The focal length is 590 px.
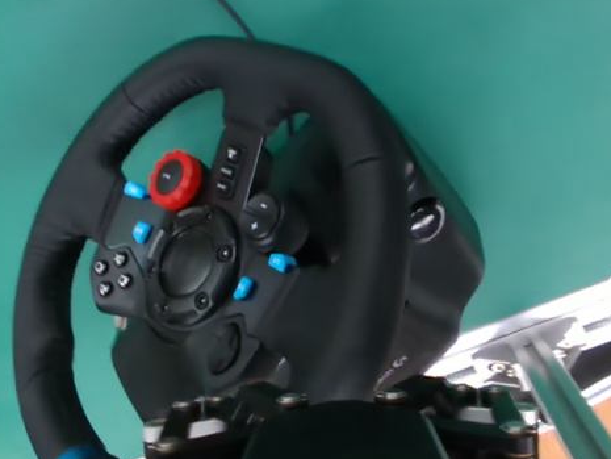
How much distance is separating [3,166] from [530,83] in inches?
16.76

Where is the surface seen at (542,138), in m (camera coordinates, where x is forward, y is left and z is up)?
(0.466, -0.189, 0.073)

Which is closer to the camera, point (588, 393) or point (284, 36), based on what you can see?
point (284, 36)

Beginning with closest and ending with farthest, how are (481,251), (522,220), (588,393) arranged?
(481,251) < (522,220) < (588,393)

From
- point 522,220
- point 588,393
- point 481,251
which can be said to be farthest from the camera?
point 588,393

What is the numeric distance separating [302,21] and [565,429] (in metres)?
0.346

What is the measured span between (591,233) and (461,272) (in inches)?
5.69

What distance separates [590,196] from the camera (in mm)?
477

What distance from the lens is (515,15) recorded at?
0.441 meters

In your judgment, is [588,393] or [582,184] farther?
[588,393]

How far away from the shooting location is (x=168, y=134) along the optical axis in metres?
0.489

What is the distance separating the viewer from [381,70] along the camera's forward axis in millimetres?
460

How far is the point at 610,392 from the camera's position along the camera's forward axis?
0.556m

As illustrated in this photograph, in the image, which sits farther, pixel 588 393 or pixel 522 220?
pixel 588 393

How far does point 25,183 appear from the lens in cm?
50.3

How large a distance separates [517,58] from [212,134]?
9.70 inches

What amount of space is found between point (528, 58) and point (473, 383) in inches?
11.08

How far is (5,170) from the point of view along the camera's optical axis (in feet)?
1.644

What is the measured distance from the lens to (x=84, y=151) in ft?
1.235

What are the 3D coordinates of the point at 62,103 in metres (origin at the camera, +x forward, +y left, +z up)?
(0.483, 0.190, 0.099)

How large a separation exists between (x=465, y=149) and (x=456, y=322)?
0.139 m

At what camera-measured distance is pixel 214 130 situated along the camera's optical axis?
0.484 metres

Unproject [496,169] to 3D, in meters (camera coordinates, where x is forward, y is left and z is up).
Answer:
(0.475, -0.155, 0.049)
